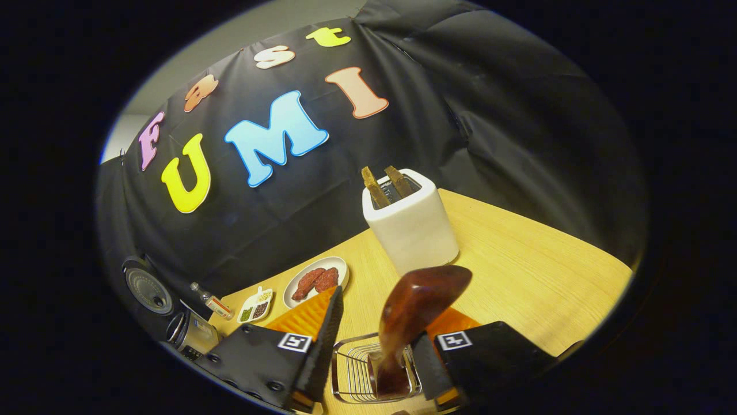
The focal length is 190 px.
Estimate depth: pixel (288, 197).
About 622 mm from the camera.
Estimate depth: pixel (266, 301).
About 437 mm from the camera.
Estimate depth: pixel (277, 300).
About 450 mm from the camera.
Estimate depth: pixel (307, 275).
About 480 mm from the camera.
Estimate depth: pixel (527, 248).
About 233 mm from the camera.
Estimate depth: pixel (228, 161).
About 530 mm from the camera.
Find the depth of pixel (265, 202).
The camera is 604 mm from pixel (265, 202).
Estimate the true distance between pixel (288, 197) and pixel (307, 275).
About 325 mm, straight-line.
